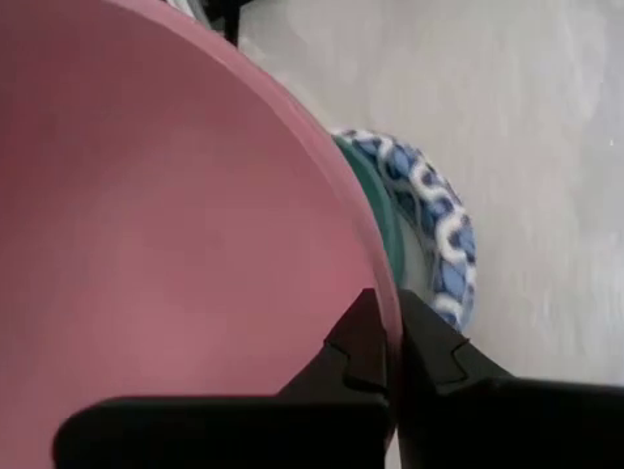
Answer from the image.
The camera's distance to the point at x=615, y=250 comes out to 9.1 inches.
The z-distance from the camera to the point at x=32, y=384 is 5.6 inches.
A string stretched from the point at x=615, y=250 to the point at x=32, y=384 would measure 11.2 inches.
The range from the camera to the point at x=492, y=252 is 10.6 inches.
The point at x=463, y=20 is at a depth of 12.9 inches.
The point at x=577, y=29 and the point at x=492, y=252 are 6.5 inches apart.
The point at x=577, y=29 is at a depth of 10.9 inches.
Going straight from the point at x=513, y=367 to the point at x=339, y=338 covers 8.4 inches.
